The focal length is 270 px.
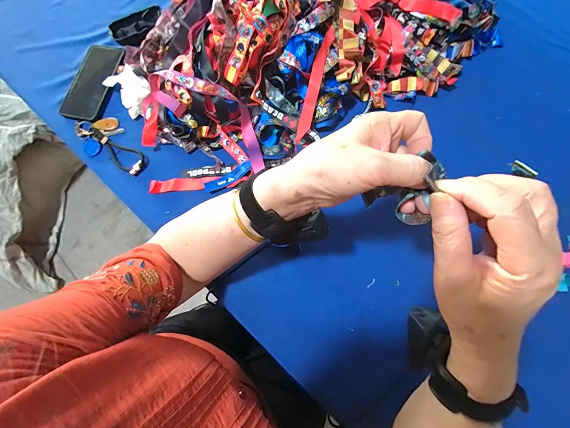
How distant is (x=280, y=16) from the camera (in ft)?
1.370

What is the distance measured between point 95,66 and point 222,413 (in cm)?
64.6

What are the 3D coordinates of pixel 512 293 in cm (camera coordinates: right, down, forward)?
(14.9, 5.2, 17.4)

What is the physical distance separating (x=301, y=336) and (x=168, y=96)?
43.6 centimetres

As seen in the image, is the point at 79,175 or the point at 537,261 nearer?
the point at 537,261

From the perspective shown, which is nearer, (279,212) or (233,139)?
(279,212)

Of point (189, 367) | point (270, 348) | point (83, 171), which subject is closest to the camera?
point (189, 367)

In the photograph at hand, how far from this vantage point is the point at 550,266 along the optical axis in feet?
0.546

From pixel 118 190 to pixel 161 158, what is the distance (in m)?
0.093

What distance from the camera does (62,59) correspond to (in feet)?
1.775

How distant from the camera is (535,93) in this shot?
47.2 centimetres

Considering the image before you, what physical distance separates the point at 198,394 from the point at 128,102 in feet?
1.589

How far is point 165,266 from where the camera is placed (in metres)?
0.310

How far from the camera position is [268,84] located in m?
0.438

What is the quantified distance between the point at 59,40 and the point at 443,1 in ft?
2.445

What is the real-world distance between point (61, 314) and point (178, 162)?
305 mm

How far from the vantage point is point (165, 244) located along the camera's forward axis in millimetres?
330

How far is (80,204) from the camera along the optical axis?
1.238m

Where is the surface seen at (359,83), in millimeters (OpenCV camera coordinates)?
(125, -221, 450)

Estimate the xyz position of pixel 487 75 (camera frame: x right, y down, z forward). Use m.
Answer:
(0.367, -0.251, 0.481)

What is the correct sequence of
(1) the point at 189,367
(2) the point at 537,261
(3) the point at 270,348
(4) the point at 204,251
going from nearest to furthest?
(2) the point at 537,261, (1) the point at 189,367, (4) the point at 204,251, (3) the point at 270,348

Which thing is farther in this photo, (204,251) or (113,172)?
(113,172)

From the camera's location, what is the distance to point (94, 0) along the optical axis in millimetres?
581
